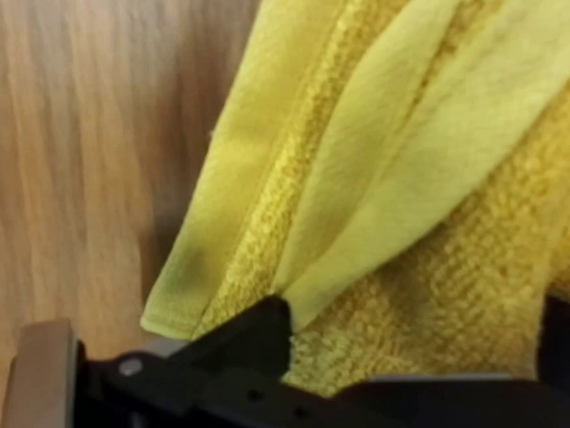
Please determine how far apart the towel seen at [427, 169] and the spot at pixel [441, 128] are. [metres] Digits only. 0.011
Measured from the camera, is the spot at pixel [252, 259] farther than the spot at pixel [489, 109]? Yep
Find the distance between the towel seen at [427, 169] and the camera. [metres] Digits only. 0.119
How far back from the lens is the spot at pixel [559, 166]? [metres] Digits only. 0.116
Depth comparison between the spot at pixel [148, 120] and the spot at pixel [441, 128]: which is farther? spot at pixel [148, 120]
Find the distance between the spot at pixel [557, 152] and the camera. [metres] Digits only. 0.115
Give me the range from the camera to the spot at pixel [118, 41]. [metres] Digits only. 0.140
